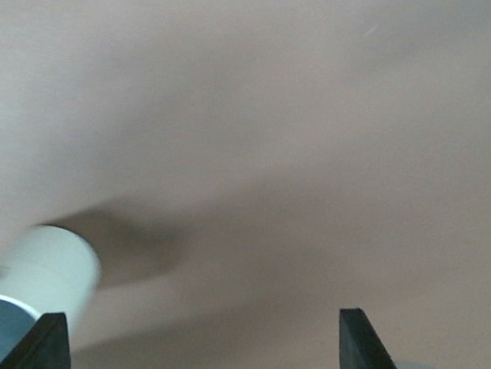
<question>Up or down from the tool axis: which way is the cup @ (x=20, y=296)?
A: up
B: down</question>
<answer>B: down</answer>
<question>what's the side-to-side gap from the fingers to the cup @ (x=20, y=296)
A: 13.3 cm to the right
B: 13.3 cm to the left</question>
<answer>B: 13.3 cm to the left</answer>
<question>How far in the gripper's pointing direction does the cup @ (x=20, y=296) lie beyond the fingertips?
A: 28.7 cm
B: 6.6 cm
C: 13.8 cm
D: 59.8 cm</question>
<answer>C: 13.8 cm</answer>
